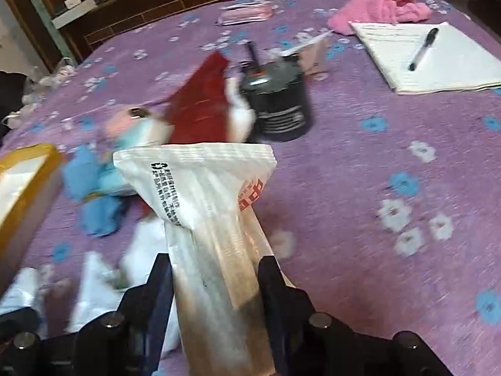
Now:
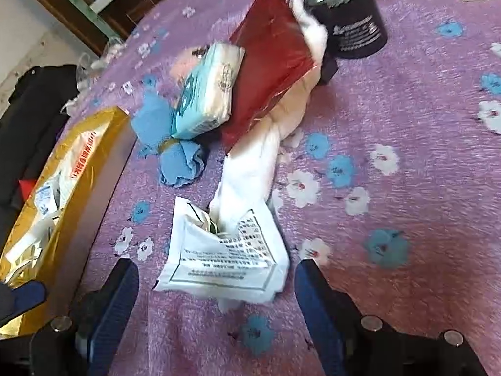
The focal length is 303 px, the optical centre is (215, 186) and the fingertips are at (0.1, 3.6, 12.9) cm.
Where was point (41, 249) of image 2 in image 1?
out of view
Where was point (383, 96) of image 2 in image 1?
[292, 184]
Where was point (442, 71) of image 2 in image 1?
[354, 165]
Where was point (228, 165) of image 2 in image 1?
[141, 228]
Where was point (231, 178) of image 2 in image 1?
[142, 240]
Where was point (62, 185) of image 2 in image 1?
out of view
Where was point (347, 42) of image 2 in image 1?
[272, 126]
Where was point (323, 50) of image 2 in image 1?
[247, 133]
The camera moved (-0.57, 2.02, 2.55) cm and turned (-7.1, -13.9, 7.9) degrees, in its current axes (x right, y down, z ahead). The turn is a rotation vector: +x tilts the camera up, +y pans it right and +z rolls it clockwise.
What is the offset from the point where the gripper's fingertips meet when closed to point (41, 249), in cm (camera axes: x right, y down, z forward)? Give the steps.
Same point in image 1: out of view, so can't triangulate
Estimated depth: about 28.7 cm
Right of the camera: about -19.1 cm
Down from the camera: about 6.9 cm
From the fingertips = (right, down, depth) - fingertips = (-19.1, 6.9, 28.7) - (0.1, 3.6, 12.9) = (-19.2, 3.3, 15.8) cm
Would closing now pinch that exact spot? no
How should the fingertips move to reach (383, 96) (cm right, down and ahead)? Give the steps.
Same point in image 1: (292, 184)
Lens distortion: too large to triangulate
Estimated depth: about 17.0 cm
Right of the camera: about 11.0 cm
Down from the camera: about -5.9 cm
From the fingertips = (right, down, depth) - fingertips = (11.0, -5.9, 17.0) - (0.1, 3.6, 12.9) = (10.9, -9.5, 4.1) cm
Would closing now pinch that exact spot? no
